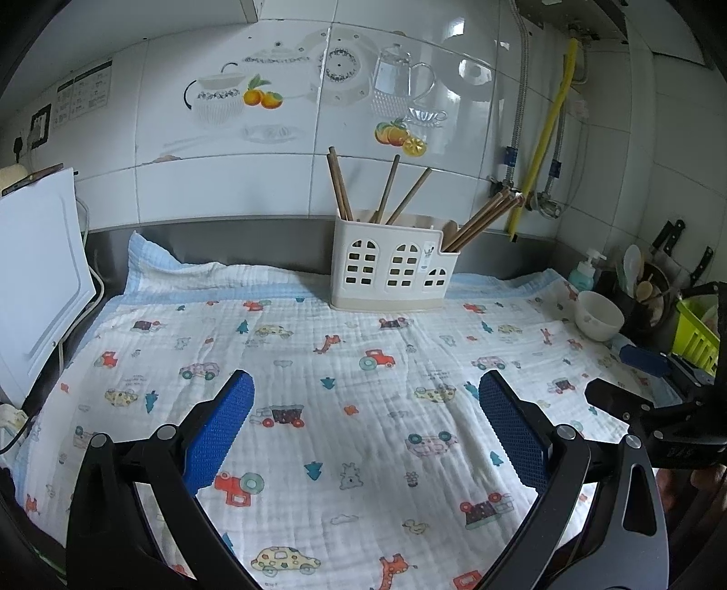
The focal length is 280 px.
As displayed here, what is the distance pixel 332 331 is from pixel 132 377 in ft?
0.92

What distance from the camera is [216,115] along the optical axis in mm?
334

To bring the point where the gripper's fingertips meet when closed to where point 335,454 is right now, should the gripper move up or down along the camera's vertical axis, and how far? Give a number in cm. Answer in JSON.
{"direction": "down", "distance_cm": 11.2}

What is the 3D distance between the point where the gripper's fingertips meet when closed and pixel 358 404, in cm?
17.1

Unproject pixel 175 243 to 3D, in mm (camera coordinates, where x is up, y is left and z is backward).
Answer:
(88, 334, -403)

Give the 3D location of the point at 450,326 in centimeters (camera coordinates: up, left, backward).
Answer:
(-5.1, -13.2, -42.7)

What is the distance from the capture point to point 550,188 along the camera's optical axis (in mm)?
514

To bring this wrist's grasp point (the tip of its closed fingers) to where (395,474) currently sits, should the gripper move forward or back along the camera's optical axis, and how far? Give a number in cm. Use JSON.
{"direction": "forward", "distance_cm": 8.2}

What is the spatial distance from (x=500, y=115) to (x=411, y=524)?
66.5 cm

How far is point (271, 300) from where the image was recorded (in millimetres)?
424

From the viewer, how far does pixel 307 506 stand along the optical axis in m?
0.17

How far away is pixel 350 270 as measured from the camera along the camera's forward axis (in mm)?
397

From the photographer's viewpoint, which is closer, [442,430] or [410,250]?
[442,430]

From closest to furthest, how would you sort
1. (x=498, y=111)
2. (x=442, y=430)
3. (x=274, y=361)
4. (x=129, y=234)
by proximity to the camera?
(x=442, y=430)
(x=274, y=361)
(x=129, y=234)
(x=498, y=111)

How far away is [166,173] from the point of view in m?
0.35

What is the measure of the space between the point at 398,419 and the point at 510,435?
0.680ft

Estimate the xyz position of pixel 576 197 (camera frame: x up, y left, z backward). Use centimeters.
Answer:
(25.6, -55.8, -55.8)

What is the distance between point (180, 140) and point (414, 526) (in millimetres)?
586

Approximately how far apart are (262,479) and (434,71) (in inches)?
24.65

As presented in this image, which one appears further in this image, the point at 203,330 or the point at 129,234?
the point at 129,234

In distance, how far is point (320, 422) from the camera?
9.97 inches

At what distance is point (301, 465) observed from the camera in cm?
21.0

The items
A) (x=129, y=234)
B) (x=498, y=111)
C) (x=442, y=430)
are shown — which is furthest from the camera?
(x=498, y=111)

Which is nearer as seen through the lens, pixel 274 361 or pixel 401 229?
pixel 274 361

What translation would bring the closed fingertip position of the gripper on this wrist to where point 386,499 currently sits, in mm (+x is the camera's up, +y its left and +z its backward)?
(-140, -17, -60)

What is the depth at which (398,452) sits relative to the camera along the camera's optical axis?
23.4 centimetres

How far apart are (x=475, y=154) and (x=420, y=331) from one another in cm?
36.8
